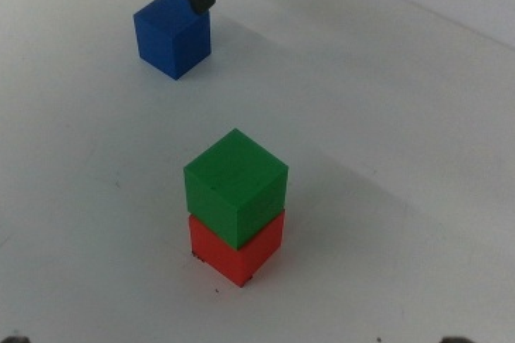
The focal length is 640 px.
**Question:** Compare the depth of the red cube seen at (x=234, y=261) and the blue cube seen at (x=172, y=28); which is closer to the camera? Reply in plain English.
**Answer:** Of the red cube seen at (x=234, y=261) and the blue cube seen at (x=172, y=28), the lower depth value goes to the red cube.

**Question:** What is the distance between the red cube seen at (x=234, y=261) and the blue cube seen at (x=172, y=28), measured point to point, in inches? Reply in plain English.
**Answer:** distance from the red cube seen at (x=234, y=261) to the blue cube seen at (x=172, y=28) is roughly 9.1 inches

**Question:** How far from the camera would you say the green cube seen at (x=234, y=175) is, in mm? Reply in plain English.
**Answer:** The range from the camera to the green cube seen at (x=234, y=175) is 400 millimeters.

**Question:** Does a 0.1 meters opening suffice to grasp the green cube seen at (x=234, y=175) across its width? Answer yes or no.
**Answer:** yes

